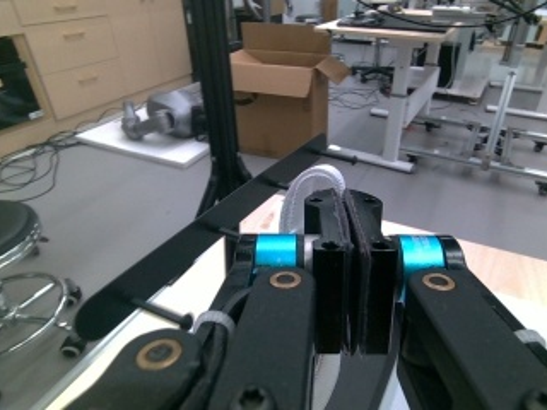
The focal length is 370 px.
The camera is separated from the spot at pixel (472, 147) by 6.3 ft.
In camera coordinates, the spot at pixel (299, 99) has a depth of 6.1 ft.
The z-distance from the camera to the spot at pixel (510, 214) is 5.1 ft.
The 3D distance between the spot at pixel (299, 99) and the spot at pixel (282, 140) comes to 0.9 ft.
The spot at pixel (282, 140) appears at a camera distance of 6.7 ft.
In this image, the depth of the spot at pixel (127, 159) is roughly 7.2 ft.
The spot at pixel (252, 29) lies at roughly 6.8 ft from the camera.
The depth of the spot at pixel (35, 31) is 7.3 ft.
